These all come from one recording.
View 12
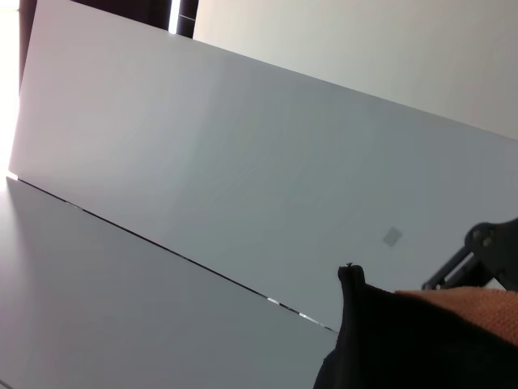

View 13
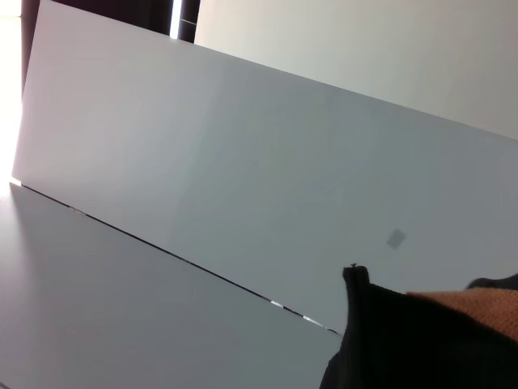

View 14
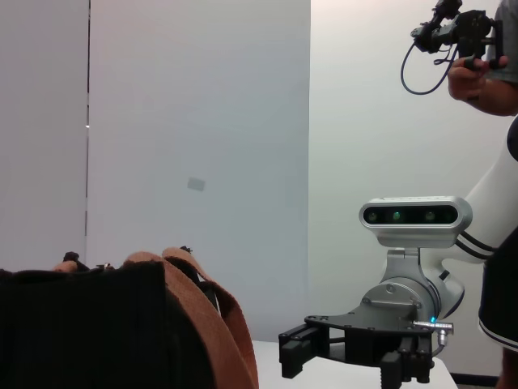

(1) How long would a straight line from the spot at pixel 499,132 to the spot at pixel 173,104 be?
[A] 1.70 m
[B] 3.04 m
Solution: [A]
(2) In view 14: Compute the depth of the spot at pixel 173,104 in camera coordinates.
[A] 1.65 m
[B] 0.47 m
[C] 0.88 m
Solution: [C]
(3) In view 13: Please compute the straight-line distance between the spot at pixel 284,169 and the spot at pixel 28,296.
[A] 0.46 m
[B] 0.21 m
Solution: [A]
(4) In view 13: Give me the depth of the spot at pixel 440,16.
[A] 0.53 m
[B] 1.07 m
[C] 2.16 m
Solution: [C]
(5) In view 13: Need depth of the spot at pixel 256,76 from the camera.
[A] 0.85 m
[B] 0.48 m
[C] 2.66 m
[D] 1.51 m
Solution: [A]
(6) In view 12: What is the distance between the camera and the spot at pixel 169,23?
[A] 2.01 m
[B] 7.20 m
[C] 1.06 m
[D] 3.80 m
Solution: [D]
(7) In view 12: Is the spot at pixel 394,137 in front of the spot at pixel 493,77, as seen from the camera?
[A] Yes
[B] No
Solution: [A]
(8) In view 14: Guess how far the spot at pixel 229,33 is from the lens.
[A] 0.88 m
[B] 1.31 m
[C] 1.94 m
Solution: [A]
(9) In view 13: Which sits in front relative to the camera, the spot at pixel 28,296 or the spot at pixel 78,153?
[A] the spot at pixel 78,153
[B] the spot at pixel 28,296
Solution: [B]
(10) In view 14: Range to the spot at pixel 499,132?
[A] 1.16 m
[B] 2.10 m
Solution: [B]
